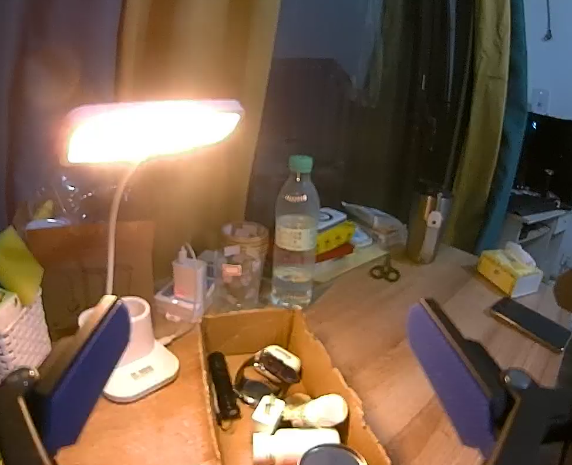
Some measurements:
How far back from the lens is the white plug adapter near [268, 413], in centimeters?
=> 30.9 centimeters
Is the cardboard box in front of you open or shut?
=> Open
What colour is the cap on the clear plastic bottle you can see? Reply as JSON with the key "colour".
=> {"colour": "green"}
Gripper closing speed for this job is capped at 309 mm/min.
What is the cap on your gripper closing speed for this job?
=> 309 mm/min
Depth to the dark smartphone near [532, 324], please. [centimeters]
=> 49.8 centimeters
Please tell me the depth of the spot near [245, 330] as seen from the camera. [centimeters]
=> 43.2 centimeters
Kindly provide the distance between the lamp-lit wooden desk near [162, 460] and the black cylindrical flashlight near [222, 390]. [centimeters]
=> 10.3 centimeters
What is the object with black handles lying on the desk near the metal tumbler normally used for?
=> Cutting things like paper
